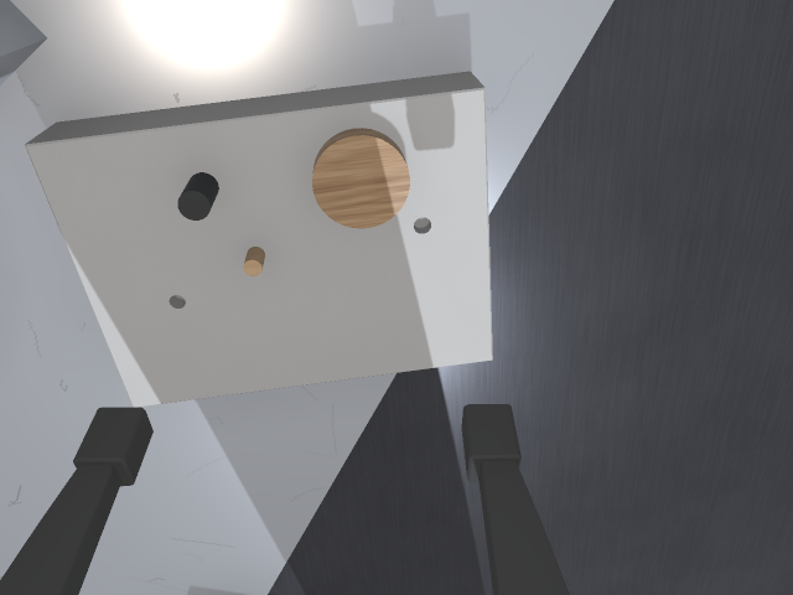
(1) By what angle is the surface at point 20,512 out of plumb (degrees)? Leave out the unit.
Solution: 90
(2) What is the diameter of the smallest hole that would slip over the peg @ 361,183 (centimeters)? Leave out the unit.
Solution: 3
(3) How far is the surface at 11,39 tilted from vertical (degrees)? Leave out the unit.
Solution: 0
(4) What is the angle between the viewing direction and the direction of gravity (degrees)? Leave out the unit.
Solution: 31
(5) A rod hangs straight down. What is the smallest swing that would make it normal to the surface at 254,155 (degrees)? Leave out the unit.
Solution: 0
